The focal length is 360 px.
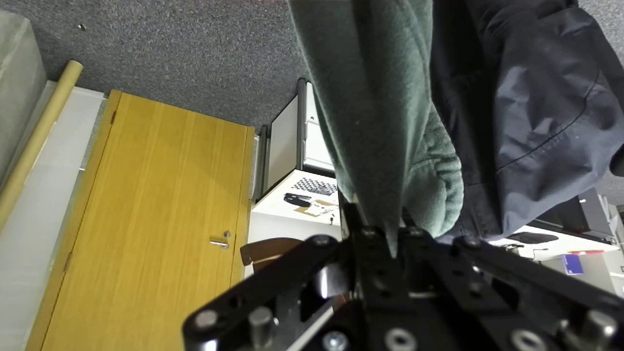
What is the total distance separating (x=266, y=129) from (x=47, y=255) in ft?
4.758

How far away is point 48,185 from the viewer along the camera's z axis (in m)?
1.966

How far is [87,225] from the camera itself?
6.227 ft

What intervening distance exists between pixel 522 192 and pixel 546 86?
0.094m

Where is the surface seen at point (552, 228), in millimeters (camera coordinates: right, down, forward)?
(1838, 398, 2716)

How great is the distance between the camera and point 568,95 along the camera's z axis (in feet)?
0.969

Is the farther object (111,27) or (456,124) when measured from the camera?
(111,27)

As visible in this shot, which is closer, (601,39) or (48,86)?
(601,39)

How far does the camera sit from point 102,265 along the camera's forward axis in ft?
6.041

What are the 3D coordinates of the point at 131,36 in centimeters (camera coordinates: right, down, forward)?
(-98.3, -76.4, 193.9)

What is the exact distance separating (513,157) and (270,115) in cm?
223.9

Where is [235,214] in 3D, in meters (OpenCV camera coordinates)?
(-0.482, 0.239, 2.235)

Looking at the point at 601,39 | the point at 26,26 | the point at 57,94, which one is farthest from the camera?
the point at 57,94

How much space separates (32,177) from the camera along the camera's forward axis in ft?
6.411

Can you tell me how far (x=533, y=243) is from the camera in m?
3.048

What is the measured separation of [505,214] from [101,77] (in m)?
2.510

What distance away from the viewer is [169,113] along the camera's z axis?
7.802ft

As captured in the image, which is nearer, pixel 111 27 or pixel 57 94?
pixel 111 27

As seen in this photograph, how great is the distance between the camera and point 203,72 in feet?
7.048

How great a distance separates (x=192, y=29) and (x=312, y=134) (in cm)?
83.5

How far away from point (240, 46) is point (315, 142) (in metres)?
0.671

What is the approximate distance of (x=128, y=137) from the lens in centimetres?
219.9

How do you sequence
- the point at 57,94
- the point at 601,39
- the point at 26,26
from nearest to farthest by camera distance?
the point at 601,39
the point at 26,26
the point at 57,94
